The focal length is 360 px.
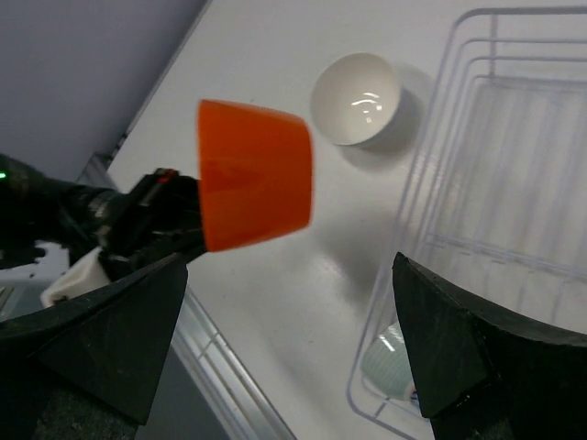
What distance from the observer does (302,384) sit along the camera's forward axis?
0.491 metres

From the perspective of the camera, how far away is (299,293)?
510 millimetres

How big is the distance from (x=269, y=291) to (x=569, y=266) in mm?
369

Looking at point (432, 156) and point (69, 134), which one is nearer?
point (432, 156)

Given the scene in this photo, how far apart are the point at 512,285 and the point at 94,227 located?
0.411 m

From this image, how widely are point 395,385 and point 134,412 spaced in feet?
0.888

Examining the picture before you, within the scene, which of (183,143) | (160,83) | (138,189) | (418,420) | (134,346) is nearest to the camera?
(134,346)

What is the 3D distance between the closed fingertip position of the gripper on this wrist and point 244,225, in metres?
0.100

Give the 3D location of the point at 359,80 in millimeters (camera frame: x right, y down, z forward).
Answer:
(75, -178, 464)

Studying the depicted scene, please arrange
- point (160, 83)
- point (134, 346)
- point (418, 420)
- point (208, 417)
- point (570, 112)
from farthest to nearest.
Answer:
1. point (160, 83)
2. point (208, 417)
3. point (418, 420)
4. point (570, 112)
5. point (134, 346)

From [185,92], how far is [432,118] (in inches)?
17.88

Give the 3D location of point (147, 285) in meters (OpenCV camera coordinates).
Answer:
(-0.049, 0.021, 0.114)

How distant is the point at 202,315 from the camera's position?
1.929ft

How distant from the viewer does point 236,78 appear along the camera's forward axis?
616 millimetres

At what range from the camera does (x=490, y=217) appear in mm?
407

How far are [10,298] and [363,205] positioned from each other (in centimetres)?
91.6

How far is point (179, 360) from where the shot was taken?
59.8 cm

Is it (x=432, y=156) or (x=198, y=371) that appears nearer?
(x=432, y=156)

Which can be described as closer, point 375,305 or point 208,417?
point 375,305

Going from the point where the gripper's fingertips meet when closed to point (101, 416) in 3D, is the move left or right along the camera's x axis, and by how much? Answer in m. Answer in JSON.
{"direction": "left", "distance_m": 0.045}

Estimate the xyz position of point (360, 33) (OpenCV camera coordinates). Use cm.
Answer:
(8.6, -26.5, 51.3)

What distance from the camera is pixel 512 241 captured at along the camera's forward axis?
394 mm

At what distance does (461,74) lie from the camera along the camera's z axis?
0.441 m

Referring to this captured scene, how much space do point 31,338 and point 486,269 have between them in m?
0.425

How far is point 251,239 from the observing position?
254 millimetres

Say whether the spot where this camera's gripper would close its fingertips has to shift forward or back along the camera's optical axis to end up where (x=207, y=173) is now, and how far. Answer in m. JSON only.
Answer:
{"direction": "forward", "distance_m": 0.072}

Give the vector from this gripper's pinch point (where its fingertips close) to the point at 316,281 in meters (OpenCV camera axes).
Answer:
(0.027, 0.070, 0.351)
